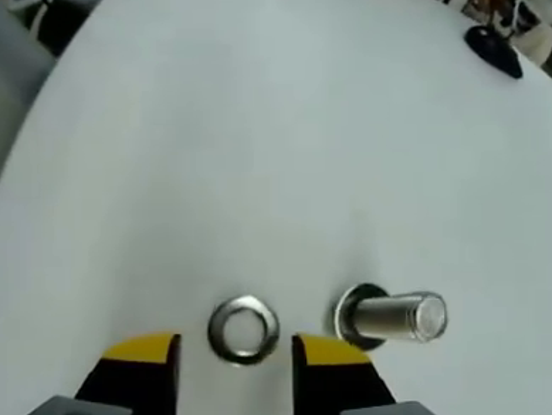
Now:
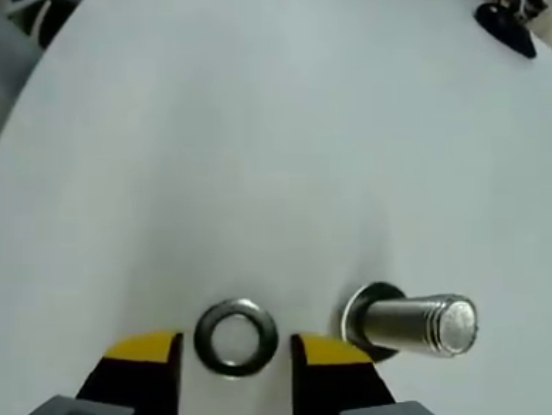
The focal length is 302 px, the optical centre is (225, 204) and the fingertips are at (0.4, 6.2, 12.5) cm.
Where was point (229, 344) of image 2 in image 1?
[238, 335]
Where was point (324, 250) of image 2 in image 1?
[318, 255]
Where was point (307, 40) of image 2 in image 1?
[305, 62]
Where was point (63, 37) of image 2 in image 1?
[74, 48]
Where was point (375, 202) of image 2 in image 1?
[364, 212]
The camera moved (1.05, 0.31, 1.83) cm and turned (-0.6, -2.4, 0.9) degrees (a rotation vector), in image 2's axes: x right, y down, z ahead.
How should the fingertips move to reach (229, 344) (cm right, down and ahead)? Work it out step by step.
In image 1: (238, 335)
Lens distortion: small
With the camera's turn undone = (238, 335) rotated by (0.6, 2.4, -0.9) degrees = (253, 331)
Shift in x = 253 - 229 = 24 px
Pixels from centre = 253 - 225 = 28 px
Depth = (focal length · move right - pixels from centre · move ahead) / shift = (302 · 1.05 - 28 · 1.83) / 24 = (317.1 - 51.24) / 24 = 265.86 / 24 = 11.1 cm
Right of the camera ≈ 0.2 cm
Down from the camera ≈ 5.6 cm
From the fingertips = (right, down, depth) - fingertips = (0.2, 5.6, 11.1) - (0.4, 6.2, 12.5) = (-0.2, -0.6, -1.4) cm
Is that point where the fingertips would close? yes
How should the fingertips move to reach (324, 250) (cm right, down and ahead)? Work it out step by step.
In image 1: (318, 255)
Lens distortion: small
With the camera's turn undone = (318, 255) rotated by (0.6, 2.4, -0.9) degrees = (333, 251)
Shift in x = 333 - 324 = 9 px, too small to triangulate
Depth by eye ≈ 13.1 cm
Right of the camera ≈ 4.5 cm
Down from the camera ≈ 2.1 cm
From the fingertips = (right, down, depth) - fingertips = (4.5, 2.1, 13.1) - (0.4, 6.2, 12.5) = (4.1, -4.1, 0.6) cm
Is that point where the fingertips would close? no
